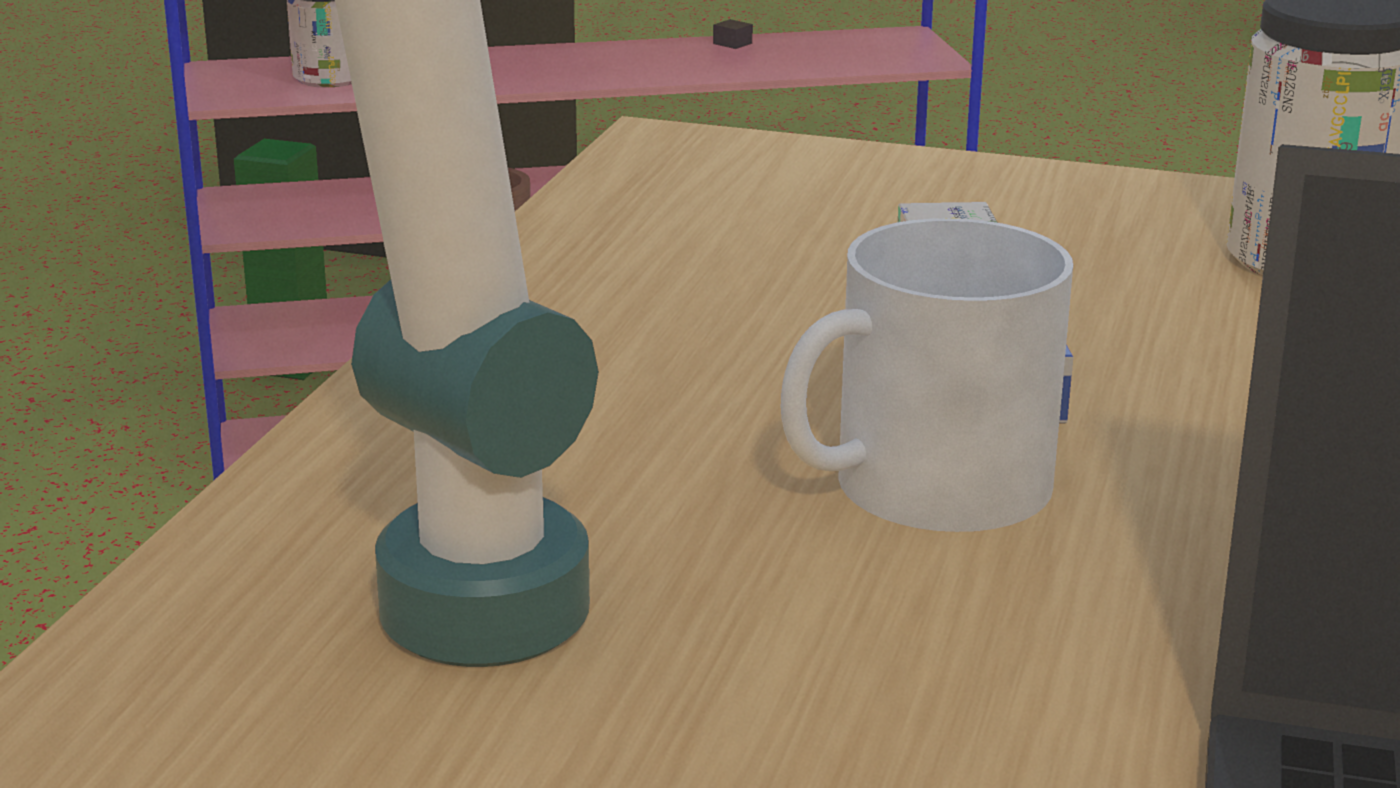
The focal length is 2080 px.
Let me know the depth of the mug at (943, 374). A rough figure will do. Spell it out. eighty centimetres
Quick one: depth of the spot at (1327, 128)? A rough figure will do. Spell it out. one hundred two centimetres
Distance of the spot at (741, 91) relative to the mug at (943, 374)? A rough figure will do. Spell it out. two hundred eighty centimetres
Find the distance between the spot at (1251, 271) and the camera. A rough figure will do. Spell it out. one hundred eight centimetres
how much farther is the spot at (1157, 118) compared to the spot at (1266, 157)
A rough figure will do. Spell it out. two hundred thirty-eight centimetres
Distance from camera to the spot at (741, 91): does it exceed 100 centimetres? yes
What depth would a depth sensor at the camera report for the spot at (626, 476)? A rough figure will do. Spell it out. eighty-seven centimetres
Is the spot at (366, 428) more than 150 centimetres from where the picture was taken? no
